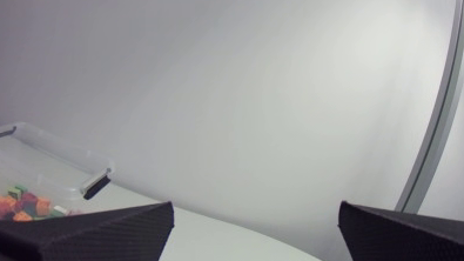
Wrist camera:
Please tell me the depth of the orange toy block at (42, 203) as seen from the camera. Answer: 32.2 centimeters
